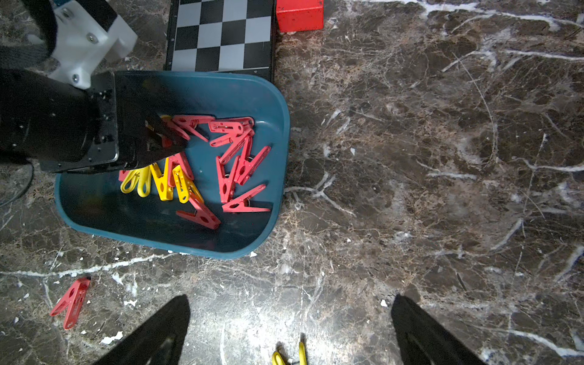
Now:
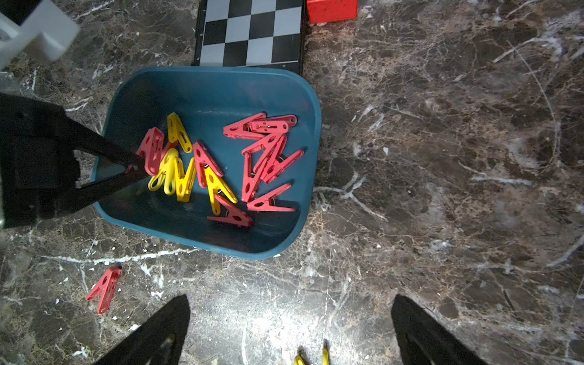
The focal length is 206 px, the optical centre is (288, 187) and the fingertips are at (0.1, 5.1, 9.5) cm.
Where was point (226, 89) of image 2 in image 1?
[198, 93]
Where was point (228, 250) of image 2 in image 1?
[202, 251]
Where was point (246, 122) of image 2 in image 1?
[219, 125]
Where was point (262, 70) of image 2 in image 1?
[233, 75]
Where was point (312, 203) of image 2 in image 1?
[286, 203]
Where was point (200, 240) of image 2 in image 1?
[175, 243]
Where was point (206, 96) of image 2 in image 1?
[179, 100]
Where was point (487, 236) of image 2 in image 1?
[442, 226]
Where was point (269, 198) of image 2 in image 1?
[244, 199]
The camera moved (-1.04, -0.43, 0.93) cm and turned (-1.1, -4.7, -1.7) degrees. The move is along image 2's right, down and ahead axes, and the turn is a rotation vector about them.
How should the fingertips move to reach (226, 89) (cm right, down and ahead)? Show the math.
In image 1: (198, 93)
Lens distortion: small
With the camera's turn undone = (198, 93) rotated by (1.1, 4.7, 1.7) degrees = (220, 89)
Shift in x = 220 - 226 = -6 px, too small to triangulate
Depth ≈ 23.5 cm
Right of the camera ≈ -7.2 cm
Down from the camera ≈ -10.5 cm
Offset = (right, down, depth) - fingertips = (-7.2, -10.5, 23.5) - (0.1, 5.1, 9.5) = (-7.3, -15.6, 14.0) cm
Would the fingertips close on that exact spot? no
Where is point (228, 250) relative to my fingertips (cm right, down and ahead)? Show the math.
In image 1: (202, 251)
Lens distortion: small
With the camera's turn undone = (202, 251) rotated by (1.1, 4.7, 1.7) degrees = (220, 243)
Shift in x = 220 - 228 = -8 px, too small to triangulate
Depth ≈ 17.8 cm
Right of the camera ≈ -5.2 cm
Down from the camera ≈ 5.1 cm
Offset = (right, down, depth) - fingertips = (-5.2, 5.1, 17.8) - (0.1, 5.1, 9.5) = (-5.3, 0.0, 8.3) cm
Would the fingertips close on that exact spot? no
